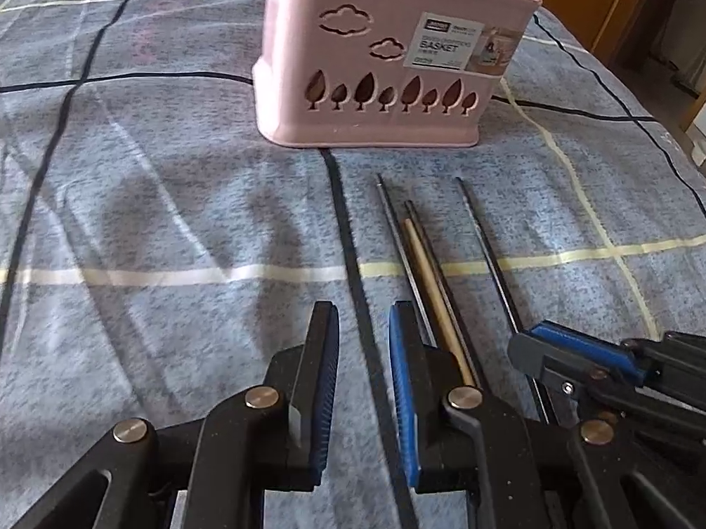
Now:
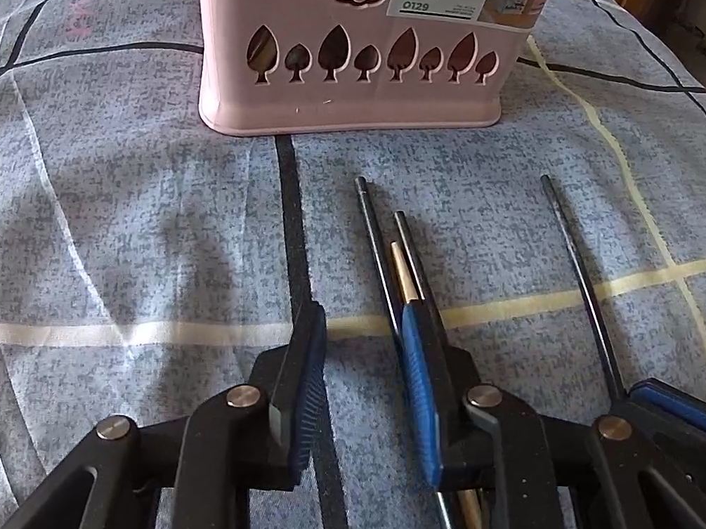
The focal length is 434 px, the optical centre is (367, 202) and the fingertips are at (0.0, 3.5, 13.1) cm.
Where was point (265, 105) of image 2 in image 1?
[313, 125]
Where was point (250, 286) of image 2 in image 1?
[314, 243]
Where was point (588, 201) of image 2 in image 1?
[544, 199]
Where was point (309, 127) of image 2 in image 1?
[342, 143]
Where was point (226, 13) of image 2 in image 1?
[296, 60]
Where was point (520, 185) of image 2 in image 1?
[493, 187]
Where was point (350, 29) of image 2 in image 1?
[377, 75]
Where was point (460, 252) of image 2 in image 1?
[452, 229]
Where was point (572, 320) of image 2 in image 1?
[533, 276]
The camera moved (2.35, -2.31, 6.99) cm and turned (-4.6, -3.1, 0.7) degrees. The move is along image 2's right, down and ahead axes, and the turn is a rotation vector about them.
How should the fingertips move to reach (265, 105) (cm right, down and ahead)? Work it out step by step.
Same point in image 1: (313, 125)
Lens distortion: small
With the camera's turn undone = (313, 125) rotated by (4.6, 3.1, -0.7) degrees = (335, 90)
Disparity in x = 335 - 265 = 70 px
Pixels from centre = 335 - 367 = -32 px
Depth = (focal length · move right - pixels from centre · move ahead) / disparity = (434 · 2.35 - (-32) · 6.99) / 70 = (1019.9 - (-223.68)) / 70 = 1243.58 / 70 = 17.8 cm
Right of the camera ≈ -4.3 cm
Down from the camera ≈ -4.1 cm
From the fingertips = (right, down, depth) - fingertips = (-4.3, -4.1, 17.8) - (0.0, 3.5, 13.1) = (-4.3, -7.6, 4.7) cm
Between the fingers? no
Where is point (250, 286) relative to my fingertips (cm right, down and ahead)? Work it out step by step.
Same point in image 1: (314, 243)
Lens distortion: small
With the camera's turn undone = (314, 243) rotated by (4.6, 3.1, -0.7) degrees = (338, 208)
Disparity in x = 338 - 250 = 88 px
Pixels from centre = 338 - 367 = -29 px
Depth = (focal length · move right - pixels from centre · move ahead) / disparity = (434 · 2.35 - (-29) · 6.99) / 88 = (1019.9 - (-202.71)) / 88 = 1222.61 / 88 = 13.9 cm
Right of the camera ≈ -3.9 cm
Down from the camera ≈ 2.8 cm
From the fingertips = (right, down, depth) - fingertips = (-3.9, 2.8, 13.9) - (0.0, 3.5, 13.1) = (-3.9, -0.7, 0.8) cm
Between the fingers? maybe
